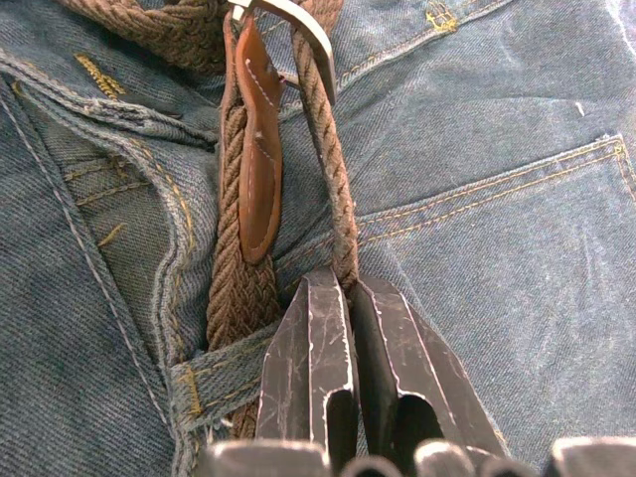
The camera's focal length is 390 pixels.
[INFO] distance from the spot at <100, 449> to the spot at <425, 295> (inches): 4.1
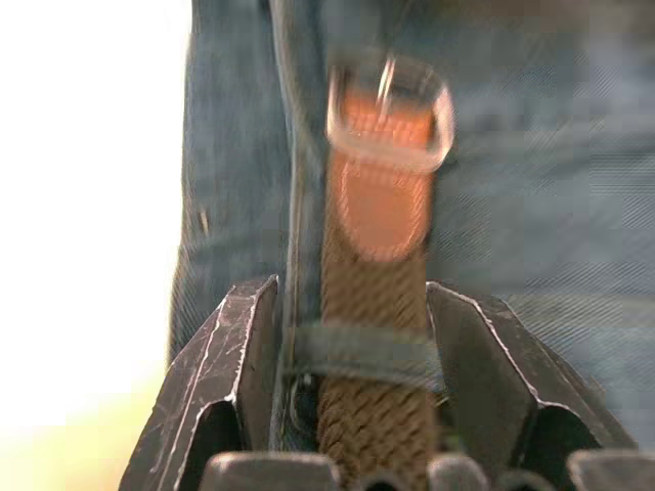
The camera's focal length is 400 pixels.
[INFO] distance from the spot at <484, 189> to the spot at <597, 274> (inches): 1.8
